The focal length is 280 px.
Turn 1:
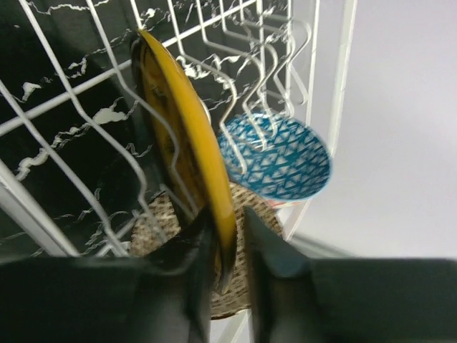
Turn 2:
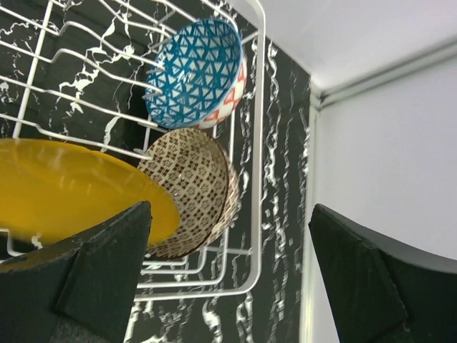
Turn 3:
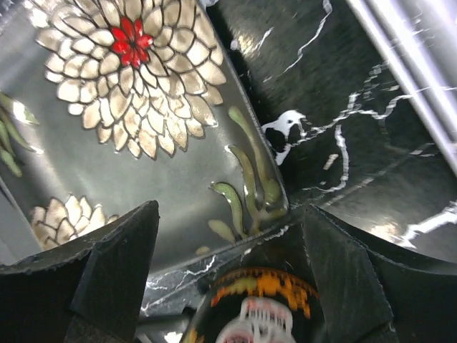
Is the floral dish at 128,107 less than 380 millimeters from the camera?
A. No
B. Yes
B.

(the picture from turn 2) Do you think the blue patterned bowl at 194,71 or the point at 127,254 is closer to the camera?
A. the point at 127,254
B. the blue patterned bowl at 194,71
A.

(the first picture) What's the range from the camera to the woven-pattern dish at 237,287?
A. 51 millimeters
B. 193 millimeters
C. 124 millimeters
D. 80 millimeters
B.

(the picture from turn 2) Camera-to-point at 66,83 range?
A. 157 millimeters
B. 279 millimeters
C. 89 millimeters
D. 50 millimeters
B.

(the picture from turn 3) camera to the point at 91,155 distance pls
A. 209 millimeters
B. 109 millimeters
A.

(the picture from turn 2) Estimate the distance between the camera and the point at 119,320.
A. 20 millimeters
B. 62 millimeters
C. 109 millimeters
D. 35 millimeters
C.

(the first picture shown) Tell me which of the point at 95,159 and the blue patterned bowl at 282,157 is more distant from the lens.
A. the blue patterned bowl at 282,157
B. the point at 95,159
A.

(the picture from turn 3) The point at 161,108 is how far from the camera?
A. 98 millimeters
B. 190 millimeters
B.

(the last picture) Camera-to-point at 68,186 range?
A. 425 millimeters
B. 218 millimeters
B.

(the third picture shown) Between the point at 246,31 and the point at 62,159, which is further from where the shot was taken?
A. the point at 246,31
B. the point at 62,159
B.

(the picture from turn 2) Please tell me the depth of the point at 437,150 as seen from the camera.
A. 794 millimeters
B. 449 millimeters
B.

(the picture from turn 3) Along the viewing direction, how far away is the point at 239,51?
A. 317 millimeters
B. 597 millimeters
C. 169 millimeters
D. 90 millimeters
C.

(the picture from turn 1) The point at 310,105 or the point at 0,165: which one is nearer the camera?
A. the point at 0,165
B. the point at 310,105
A.

